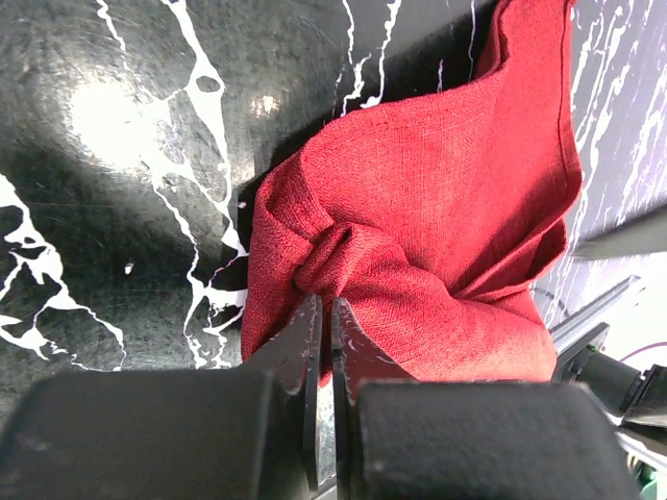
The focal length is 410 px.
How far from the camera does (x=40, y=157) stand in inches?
3.72

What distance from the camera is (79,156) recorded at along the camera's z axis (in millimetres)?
99

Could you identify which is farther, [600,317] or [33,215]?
[600,317]

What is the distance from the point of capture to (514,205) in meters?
0.238

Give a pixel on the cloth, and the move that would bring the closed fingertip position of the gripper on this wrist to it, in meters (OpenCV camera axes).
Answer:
(360,275), offset (0.011, -0.011, 0.005)

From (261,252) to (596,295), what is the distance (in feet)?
1.630

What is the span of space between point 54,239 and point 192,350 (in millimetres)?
57

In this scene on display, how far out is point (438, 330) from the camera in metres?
0.172

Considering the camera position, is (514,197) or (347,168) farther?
(514,197)

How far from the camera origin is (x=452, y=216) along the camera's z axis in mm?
202

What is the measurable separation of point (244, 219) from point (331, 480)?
0.566ft

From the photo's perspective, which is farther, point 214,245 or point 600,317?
point 600,317

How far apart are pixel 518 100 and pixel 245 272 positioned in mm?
174

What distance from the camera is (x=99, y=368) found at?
0.120 metres

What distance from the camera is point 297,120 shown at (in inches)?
5.38

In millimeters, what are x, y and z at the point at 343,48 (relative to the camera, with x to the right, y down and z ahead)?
(3, -71, 139)

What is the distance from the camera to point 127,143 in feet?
0.346

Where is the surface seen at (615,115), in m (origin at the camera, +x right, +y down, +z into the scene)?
(0.230, -0.114, 0.330)
